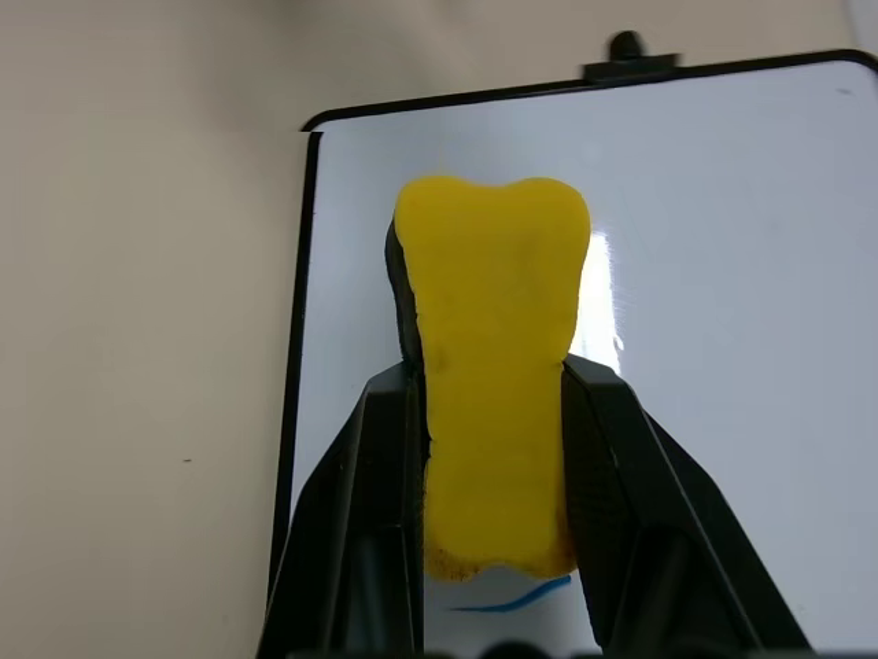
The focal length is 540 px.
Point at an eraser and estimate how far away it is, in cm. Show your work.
Position in the image: (491, 357)
Edge pixels: (480, 571), (491, 185)
Size in pixels = √((491 - 480)² + (571 - 185)²) = 386 px
Actual size ≈ 6.5 cm
Distance from the camera = focal length · actual size / size in pixels = 540 · 6.5 / 386 = 9.1 cm
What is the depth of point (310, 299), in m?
0.168
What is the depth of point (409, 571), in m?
0.064
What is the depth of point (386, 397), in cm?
8.1
